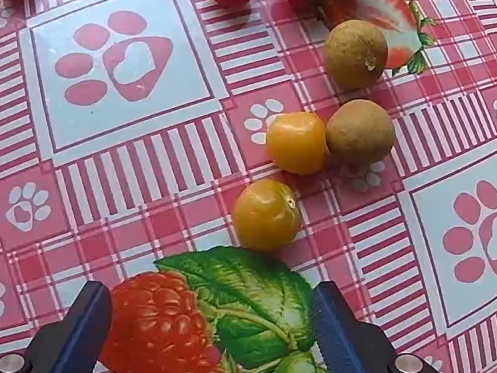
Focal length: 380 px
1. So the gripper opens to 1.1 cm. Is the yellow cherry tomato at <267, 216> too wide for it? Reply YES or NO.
YES
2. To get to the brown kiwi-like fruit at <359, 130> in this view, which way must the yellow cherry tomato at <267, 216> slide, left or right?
right
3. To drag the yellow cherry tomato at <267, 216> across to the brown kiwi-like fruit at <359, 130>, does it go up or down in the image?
up
